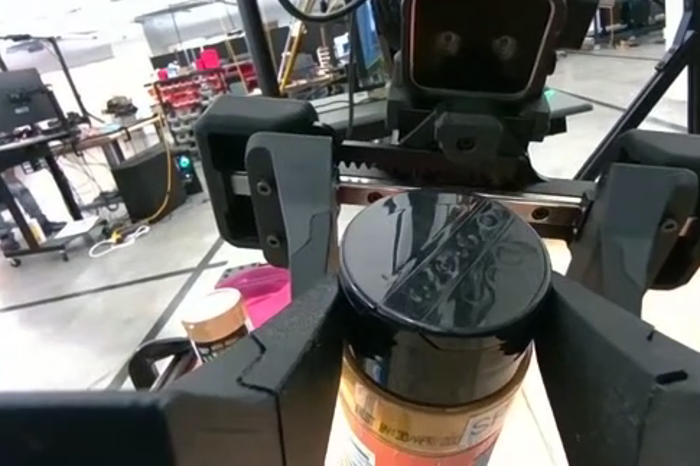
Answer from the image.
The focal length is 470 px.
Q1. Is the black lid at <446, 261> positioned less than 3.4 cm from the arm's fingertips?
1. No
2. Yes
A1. 2

